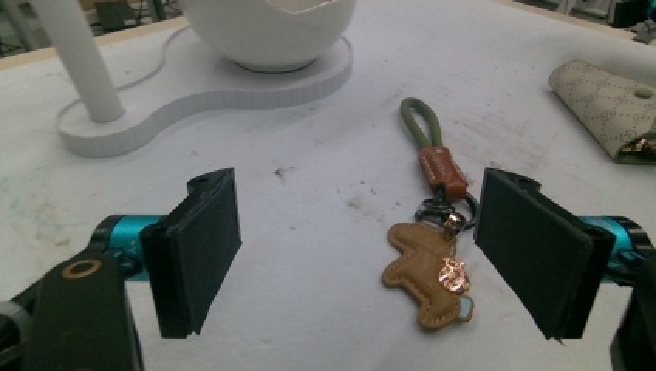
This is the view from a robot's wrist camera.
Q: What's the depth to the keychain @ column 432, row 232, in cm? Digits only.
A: 17.6
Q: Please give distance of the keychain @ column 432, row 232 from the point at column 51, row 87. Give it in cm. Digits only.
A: 29.9
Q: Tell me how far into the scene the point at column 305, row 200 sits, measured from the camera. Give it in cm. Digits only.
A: 19.3
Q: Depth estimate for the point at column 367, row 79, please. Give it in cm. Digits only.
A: 30.0
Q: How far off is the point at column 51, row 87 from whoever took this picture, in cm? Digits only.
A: 25.8
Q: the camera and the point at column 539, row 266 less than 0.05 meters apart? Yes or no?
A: No
